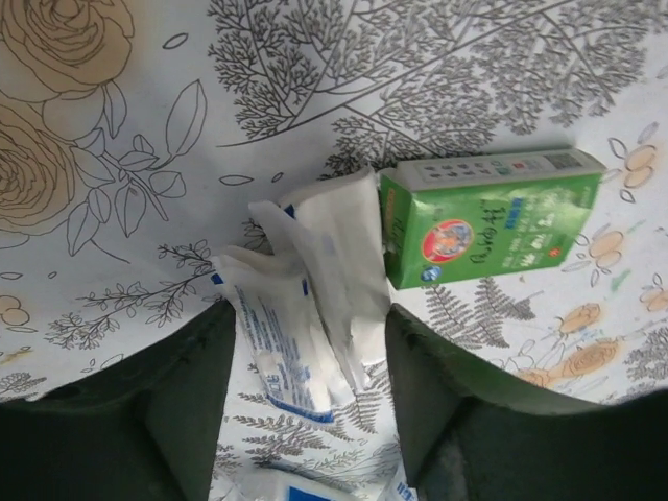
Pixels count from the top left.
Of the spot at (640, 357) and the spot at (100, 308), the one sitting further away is the spot at (640, 357).
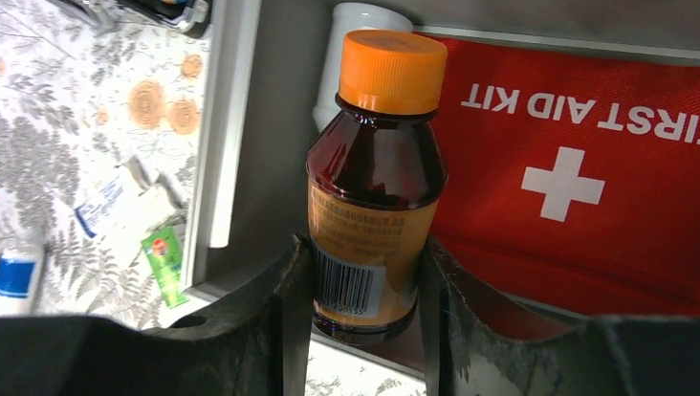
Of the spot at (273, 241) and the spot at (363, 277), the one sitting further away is the spot at (273, 241).
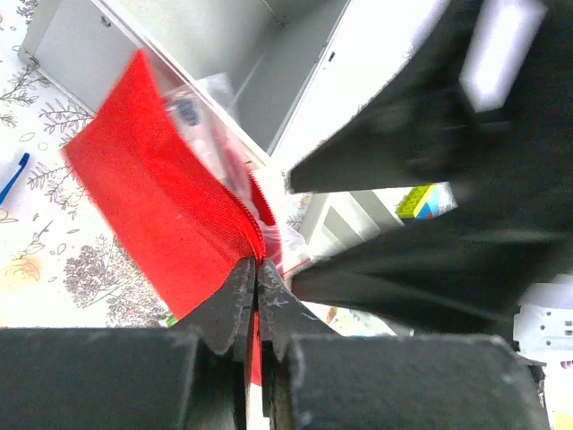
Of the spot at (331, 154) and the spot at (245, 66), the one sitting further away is the spot at (245, 66).
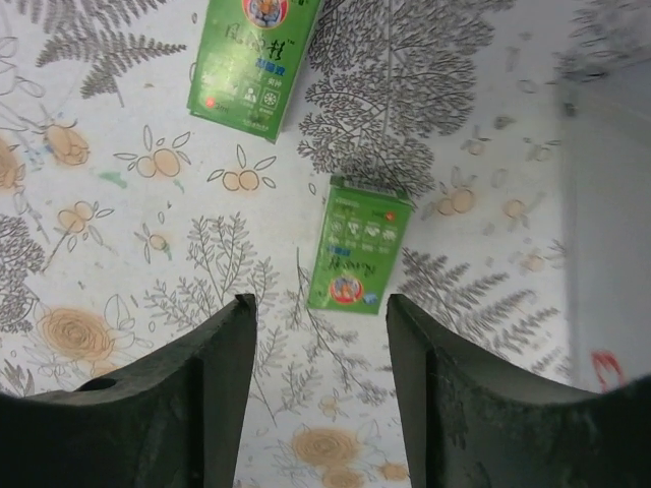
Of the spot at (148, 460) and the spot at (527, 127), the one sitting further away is the spot at (527, 127).
